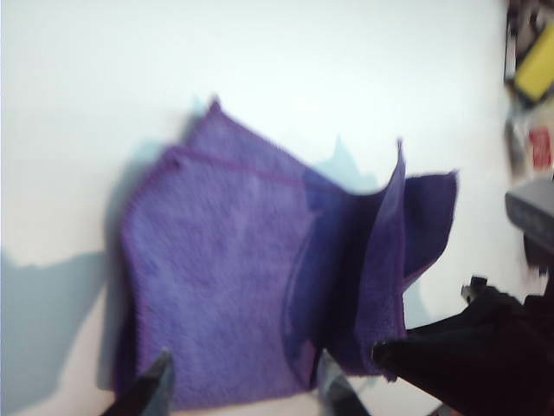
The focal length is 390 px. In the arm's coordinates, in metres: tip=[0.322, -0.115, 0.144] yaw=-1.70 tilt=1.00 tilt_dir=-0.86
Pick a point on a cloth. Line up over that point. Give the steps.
Cloth: at (235, 277)
Spot straight below the gripper: (75, 322)
Gap right in the image ≈ 0.074 m
Gap up in the image ≈ 0.021 m
Image right, in the arm's axes = (cos(yaw), sin(yaw)) = (cos(-1.70), sin(-1.70)) = (-0.129, -0.992)
Image up, in the arm's axes = (-sin(yaw), cos(yaw)) = (0.992, -0.129)
Move = gap right × image right + gap up × image up = 0.074 × (-0.129, -0.992) + 0.021 × (0.992, -0.129) = (0.011, -0.076) m
Target = tip + move = (0.322, -0.115) + (0.011, -0.076) = (0.333, -0.191) m
Distance to move = √(0.011² + (-0.076)²) = 0.077 m
Lined up before the move (within 0.02 m)? 0.077 ≥ 0.02, so no
